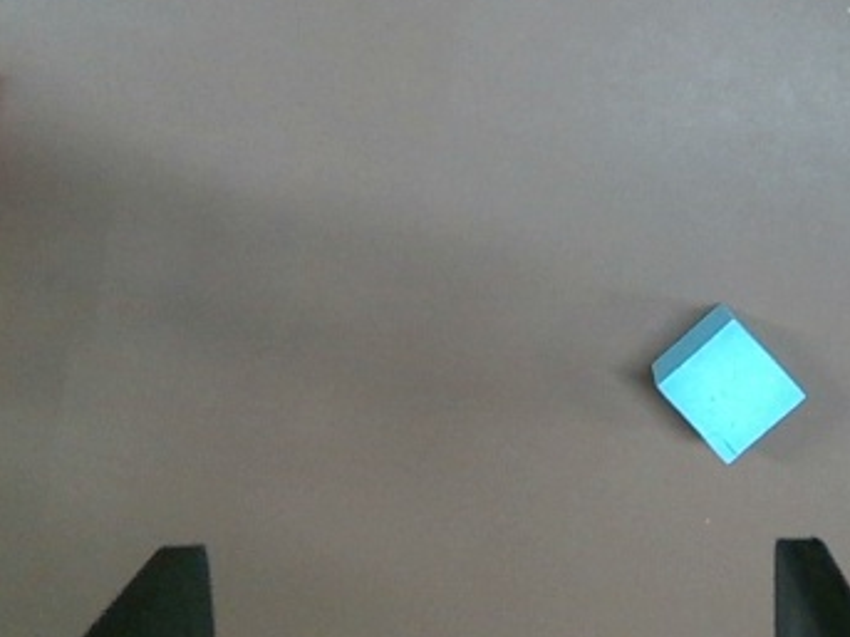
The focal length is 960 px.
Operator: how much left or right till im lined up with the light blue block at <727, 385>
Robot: 4.3 inches to the right
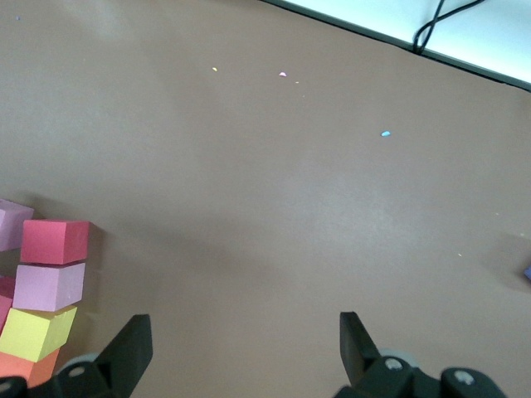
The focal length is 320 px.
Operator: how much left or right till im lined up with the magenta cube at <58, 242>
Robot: 10.8 inches to the left
